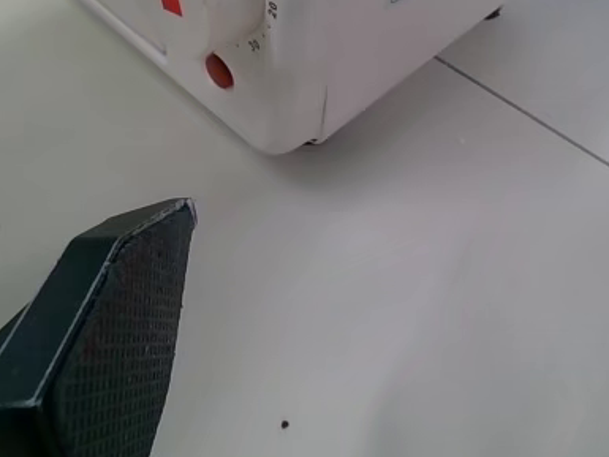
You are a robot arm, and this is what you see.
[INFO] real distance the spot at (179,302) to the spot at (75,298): 2.8 cm.
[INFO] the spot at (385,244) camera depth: 21.5 cm.
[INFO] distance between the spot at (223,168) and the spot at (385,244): 6.4 cm.
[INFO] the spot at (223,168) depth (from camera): 22.7 cm.
